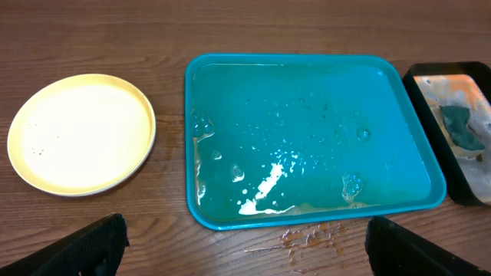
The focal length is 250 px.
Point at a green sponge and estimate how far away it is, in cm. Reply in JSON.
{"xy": [459, 126], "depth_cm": 43.8}
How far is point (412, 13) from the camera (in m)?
0.605
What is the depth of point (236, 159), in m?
0.383
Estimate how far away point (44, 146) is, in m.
0.349
